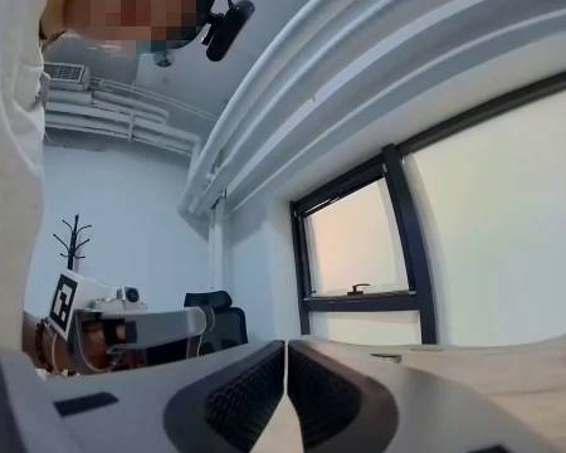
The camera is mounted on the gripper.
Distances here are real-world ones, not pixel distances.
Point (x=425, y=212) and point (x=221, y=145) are 1.31m apart.
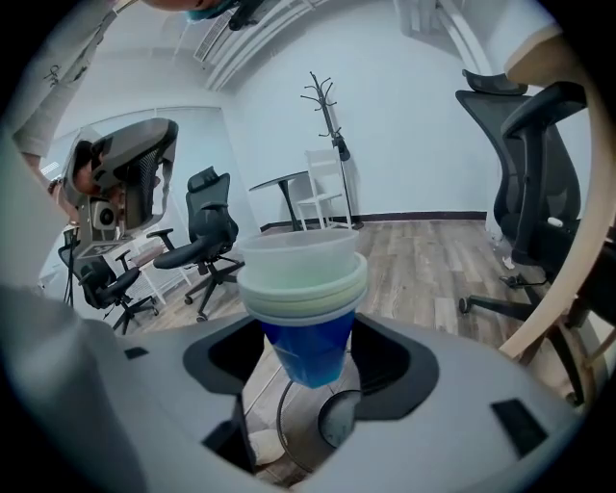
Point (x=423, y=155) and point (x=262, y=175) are 2.15m apart.
